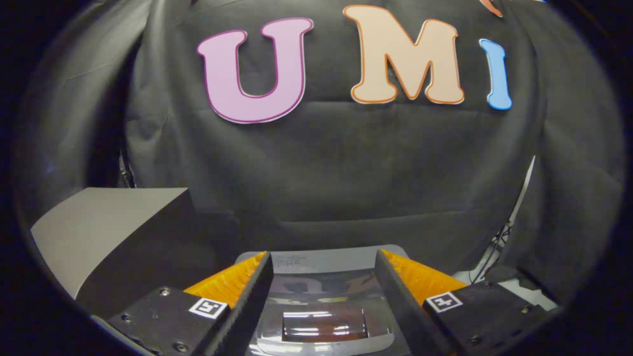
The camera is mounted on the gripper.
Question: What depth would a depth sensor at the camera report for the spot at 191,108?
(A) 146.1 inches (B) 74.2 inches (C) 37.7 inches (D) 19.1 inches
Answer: D

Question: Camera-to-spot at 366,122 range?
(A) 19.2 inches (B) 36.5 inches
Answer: A

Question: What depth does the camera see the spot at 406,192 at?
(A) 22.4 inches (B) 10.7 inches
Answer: A

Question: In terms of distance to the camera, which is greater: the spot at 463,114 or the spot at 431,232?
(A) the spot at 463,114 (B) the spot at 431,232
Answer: B

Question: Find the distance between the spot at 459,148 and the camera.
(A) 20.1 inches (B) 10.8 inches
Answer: A

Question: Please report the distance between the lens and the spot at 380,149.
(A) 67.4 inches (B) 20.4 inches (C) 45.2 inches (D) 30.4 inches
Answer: B

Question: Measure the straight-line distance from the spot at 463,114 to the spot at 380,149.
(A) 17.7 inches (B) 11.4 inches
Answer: B

